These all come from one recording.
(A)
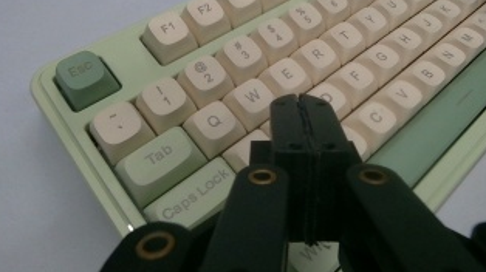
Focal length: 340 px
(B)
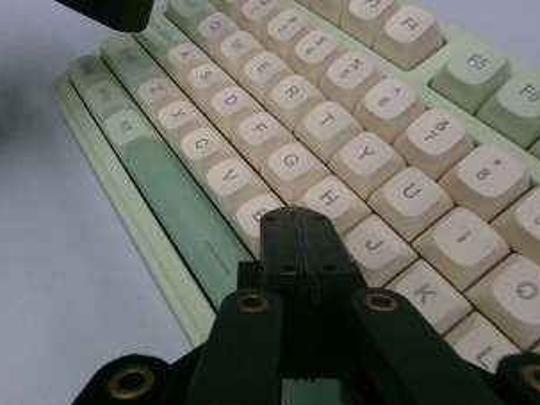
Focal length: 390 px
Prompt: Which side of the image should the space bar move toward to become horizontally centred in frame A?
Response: left

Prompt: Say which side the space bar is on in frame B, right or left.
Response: left

